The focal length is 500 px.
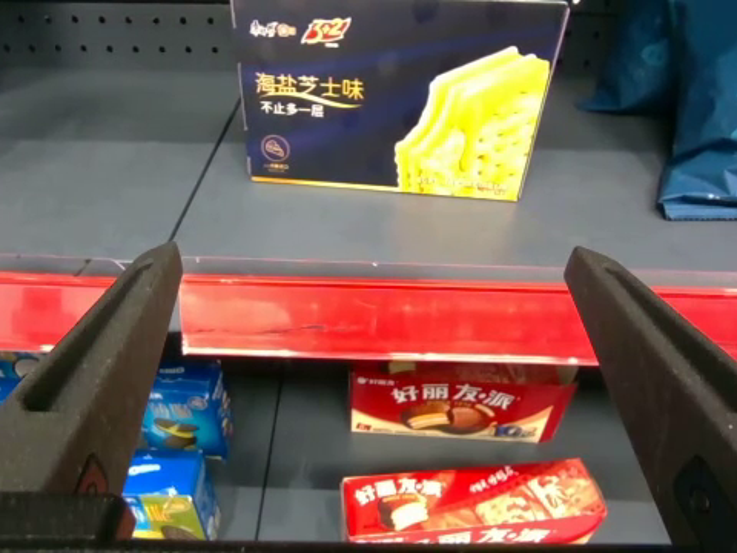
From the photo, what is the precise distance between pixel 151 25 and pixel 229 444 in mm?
471

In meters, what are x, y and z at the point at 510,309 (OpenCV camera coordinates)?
(0.071, 0.017, 0.256)

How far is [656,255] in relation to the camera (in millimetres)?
276

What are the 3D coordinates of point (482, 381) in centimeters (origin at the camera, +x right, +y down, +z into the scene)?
(13.4, 12.4, 59.8)

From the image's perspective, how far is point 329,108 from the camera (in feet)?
1.00

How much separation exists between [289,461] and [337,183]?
40.2 cm

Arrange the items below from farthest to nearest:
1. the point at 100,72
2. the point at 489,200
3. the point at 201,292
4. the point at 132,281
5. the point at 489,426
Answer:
the point at 489,426 → the point at 100,72 → the point at 489,200 → the point at 201,292 → the point at 132,281

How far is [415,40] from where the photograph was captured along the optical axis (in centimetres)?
28.7

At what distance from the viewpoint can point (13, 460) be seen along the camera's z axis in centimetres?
6.3

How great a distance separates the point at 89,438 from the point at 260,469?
0.56 metres

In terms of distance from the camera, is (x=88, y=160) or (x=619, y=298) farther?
(x=88, y=160)

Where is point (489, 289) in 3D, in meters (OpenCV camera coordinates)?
(0.059, 0.006, 0.252)

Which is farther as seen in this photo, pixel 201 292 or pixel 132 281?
pixel 201 292

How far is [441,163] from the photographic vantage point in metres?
0.32

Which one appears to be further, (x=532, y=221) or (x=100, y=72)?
(x=100, y=72)

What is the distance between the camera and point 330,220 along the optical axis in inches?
11.45

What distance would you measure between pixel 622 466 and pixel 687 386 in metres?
0.64

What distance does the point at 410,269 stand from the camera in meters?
0.26

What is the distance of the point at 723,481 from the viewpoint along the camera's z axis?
7.4 centimetres

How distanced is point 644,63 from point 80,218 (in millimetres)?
497

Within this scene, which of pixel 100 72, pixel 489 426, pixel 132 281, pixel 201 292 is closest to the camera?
pixel 132 281

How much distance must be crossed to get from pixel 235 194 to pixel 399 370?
0.34m

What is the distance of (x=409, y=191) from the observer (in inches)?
12.85
